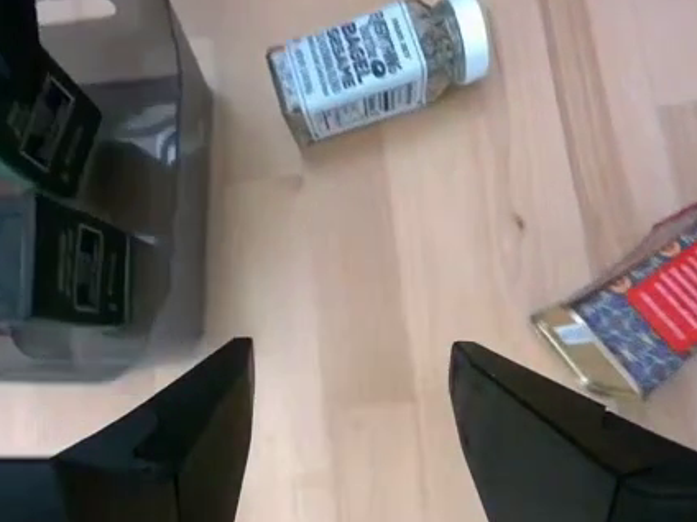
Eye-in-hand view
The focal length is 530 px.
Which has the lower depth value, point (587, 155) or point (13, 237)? Point (13, 237).
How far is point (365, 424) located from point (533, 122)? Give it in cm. 18.4 cm.
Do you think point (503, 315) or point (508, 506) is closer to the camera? Point (508, 506).
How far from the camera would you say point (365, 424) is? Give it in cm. 27.4 cm.
